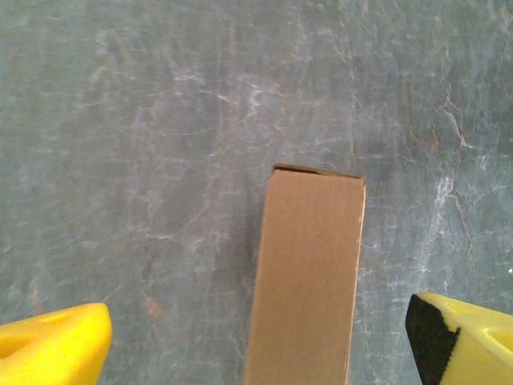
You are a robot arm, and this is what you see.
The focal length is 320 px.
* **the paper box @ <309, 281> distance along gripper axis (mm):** 36
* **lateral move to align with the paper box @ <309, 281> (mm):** right: 22
